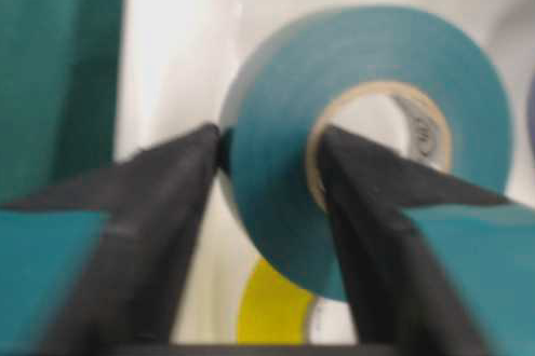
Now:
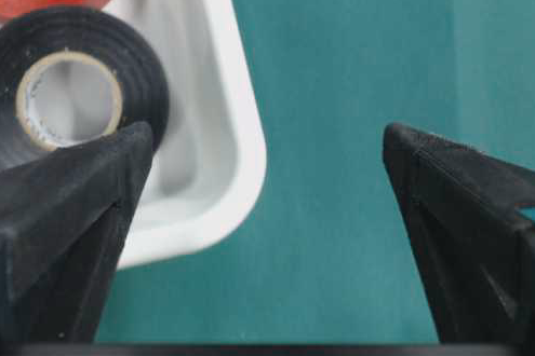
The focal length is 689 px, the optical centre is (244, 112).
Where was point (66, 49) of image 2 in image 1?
out of view
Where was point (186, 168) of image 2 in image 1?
out of view
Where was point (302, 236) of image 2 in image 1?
out of view
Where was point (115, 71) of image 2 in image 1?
out of view
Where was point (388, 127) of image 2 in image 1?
moved
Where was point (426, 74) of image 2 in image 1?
out of view
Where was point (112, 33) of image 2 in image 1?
out of view
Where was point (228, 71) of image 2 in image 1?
out of view
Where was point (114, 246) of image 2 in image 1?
on the gripper
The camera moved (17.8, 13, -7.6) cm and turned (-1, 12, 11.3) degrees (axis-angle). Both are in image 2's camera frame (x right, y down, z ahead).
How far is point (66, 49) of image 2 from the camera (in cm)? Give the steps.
Same point in image 1: out of view, so can't triangulate
Depth by eye ≈ 24.1 cm
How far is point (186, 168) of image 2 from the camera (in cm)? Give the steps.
Same point in image 1: out of view, so can't triangulate
Depth by eye ≈ 26.5 cm
